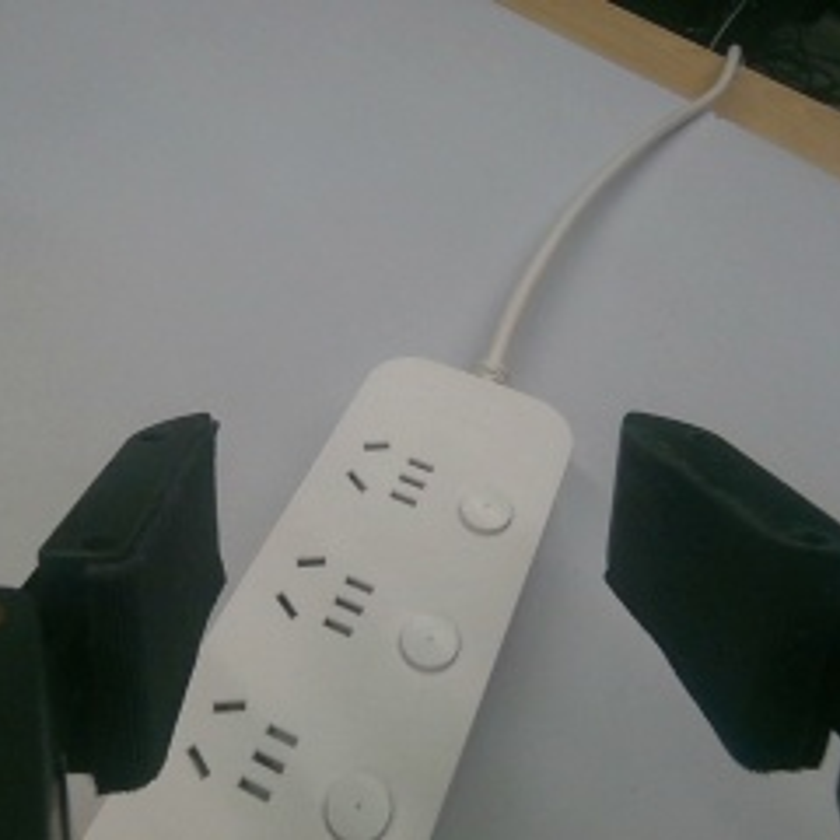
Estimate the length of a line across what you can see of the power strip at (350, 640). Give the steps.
Actual size ≈ 6.6 cm
Opposite edges: (246, 577), (474, 715)
Size in the image = sqrt((474 - 246)^2 + (715 - 577)^2) = 267 px
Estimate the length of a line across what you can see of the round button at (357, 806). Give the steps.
Actual size ≈ 1.4 cm
Opposite edges: (327, 806), (390, 806)
Size in the image = 390 - 327 = 63 px
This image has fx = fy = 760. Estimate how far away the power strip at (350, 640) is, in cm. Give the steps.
Depth = focal length * actual size / size in the image = 760 * 6.6 / 267 = 18.8 cm
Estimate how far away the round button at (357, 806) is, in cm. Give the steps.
Depth = focal length * actual size / size in the image = 760 * 1.4 / 63 = 16.9 cm
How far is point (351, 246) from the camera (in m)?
0.327
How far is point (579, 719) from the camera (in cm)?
20.9
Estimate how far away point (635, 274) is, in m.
0.320
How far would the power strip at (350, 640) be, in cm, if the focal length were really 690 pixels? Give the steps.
Depth = focal length * actual size / size in the image = 690 * 6.6 / 267 = 17.1 cm
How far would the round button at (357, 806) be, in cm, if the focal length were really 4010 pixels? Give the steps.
Depth = focal length * actual size / size in the image = 4010 * 1.4 / 63 = 89.1 cm
